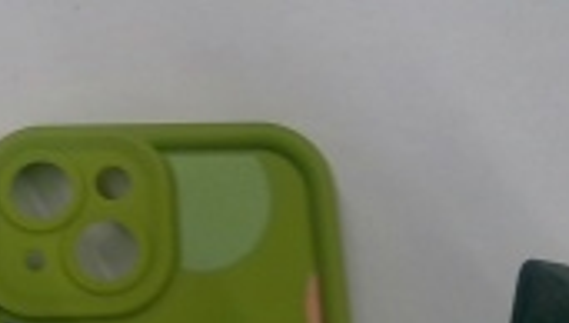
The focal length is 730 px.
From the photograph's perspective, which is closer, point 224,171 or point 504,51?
point 224,171

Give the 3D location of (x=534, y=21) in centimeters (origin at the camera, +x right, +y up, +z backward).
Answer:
(6.0, 3.4, -20.1)

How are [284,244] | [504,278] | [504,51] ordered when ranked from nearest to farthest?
[284,244]
[504,278]
[504,51]

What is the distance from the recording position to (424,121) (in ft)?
0.60

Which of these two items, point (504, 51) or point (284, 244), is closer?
point (284, 244)

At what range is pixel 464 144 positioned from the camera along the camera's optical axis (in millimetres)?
183

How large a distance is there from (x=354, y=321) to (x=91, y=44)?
0.289 ft

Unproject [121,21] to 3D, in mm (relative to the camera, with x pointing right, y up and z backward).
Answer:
(-40, 34, -175)

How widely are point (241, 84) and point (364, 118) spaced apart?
30mm

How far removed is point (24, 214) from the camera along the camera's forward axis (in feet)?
0.46

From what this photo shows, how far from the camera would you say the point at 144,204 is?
148 mm

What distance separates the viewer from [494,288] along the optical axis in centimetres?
17.1

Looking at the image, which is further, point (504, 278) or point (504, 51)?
point (504, 51)

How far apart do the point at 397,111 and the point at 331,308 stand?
0.06 metres

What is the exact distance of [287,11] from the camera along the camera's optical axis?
0.611 ft

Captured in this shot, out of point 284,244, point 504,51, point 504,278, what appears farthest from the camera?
point 504,51

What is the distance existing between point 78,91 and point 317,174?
5.8cm

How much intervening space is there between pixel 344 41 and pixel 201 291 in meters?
0.08

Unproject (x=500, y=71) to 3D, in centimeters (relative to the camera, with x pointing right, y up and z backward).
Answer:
(5.1, 2.1, -19.3)

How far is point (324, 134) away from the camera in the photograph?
0.577 feet

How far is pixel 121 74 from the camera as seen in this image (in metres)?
0.17

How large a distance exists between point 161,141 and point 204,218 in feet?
0.06

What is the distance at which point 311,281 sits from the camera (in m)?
0.15
